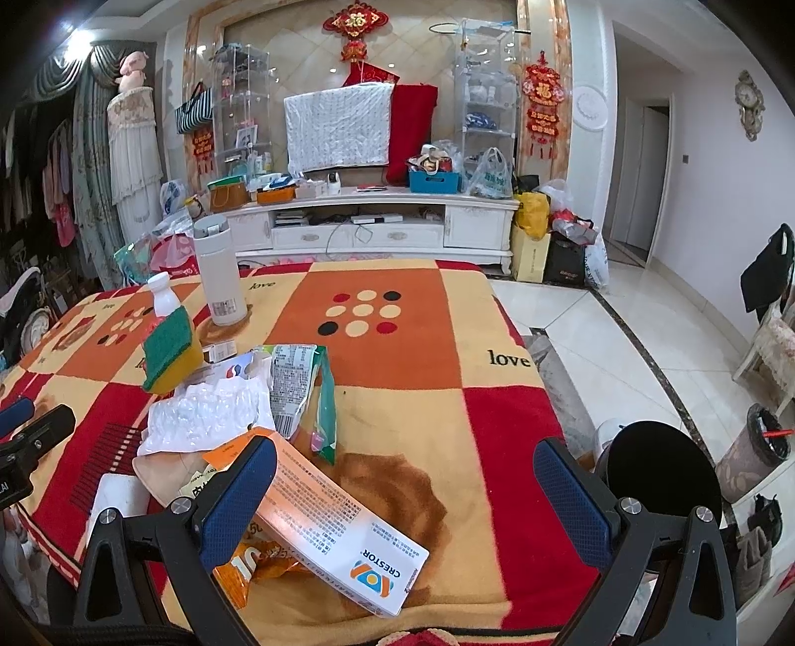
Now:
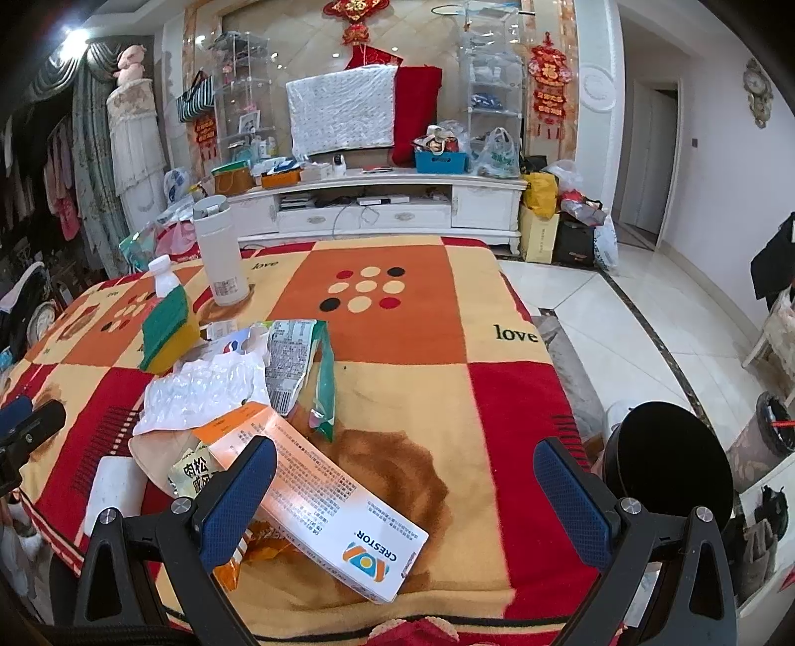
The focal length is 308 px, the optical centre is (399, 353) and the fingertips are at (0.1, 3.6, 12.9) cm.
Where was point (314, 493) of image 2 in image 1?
[321, 515]
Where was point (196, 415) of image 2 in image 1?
[202, 439]
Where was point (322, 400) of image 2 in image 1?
[323, 425]
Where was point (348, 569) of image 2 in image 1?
[355, 585]
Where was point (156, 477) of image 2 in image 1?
[161, 497]
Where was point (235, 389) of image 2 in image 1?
[241, 414]
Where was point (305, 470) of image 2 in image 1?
[313, 493]
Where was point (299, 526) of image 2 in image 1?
[308, 547]
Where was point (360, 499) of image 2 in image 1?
[365, 520]
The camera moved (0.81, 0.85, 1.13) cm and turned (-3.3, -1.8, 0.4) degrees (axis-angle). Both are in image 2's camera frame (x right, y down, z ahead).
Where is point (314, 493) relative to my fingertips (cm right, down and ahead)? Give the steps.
Match in image 1: (321, 515)
Lens distortion: large, but it has little effect on this depth
Corrected for the turn = (321, 515) rotated by (3.3, 1.8, -0.4) degrees = (334, 492)
Parallax in x = 334 − 314 = 20 px
Pixels from centre = 334 − 399 = -65 px
Depth = (focal length × move right − pixels from centre × move ahead) ÷ parallax = (308 × 0.81 − (-65) × 1.13) ÷ 20 = (249.48 − (-73.45)) ÷ 20 = 322.93 ÷ 20 = 16.1 cm
Right of the camera ≈ -5.0 cm
Down from the camera ≈ 8.2 cm
Offset = (right, down, depth) − fingertips = (-5.0, 8.2, 16.1) − (0.1, 3.6, 12.9) = (-5.1, 4.6, 3.2) cm
Between the fingers? no
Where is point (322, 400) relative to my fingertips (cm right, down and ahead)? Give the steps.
Match in image 1: (323, 425)
Lens distortion: small
Corrected for the turn = (323, 425) rotated by (3.3, 1.8, -0.4) degrees = (334, 407)
Parallax in x = 334 − 322 = 12 px
Pixels from centre = 334 − 399 = -65 px
Depth = (focal length × move right − pixels from centre × move ahead) ÷ parallax = (308 × 0.81 − (-65) × 1.13) ÷ 12 = (249.48 − (-73.45)) ÷ 12 = 322.93 ÷ 12 = 26.9 cm
Right of the camera ≈ -6.9 cm
Down from the camera ≈ 4.2 cm
Offset = (right, down, depth) − fingertips = (-6.9, 4.2, 26.9) − (0.1, 3.6, 12.9) = (-7.0, 0.6, 14.0) cm
Between the fingers? no
